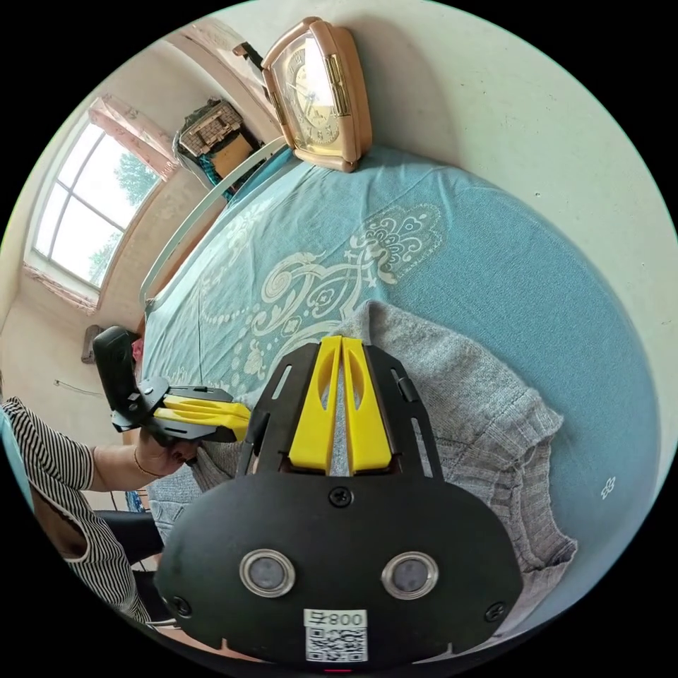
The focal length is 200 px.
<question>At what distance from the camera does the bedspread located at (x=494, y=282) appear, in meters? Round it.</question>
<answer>0.15m</answer>
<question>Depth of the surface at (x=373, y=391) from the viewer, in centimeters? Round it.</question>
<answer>8cm</answer>
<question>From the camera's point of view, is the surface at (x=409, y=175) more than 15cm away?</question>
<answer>yes</answer>
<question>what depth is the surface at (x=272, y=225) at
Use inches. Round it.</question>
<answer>13in</answer>
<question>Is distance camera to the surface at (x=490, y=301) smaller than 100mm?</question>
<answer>no</answer>
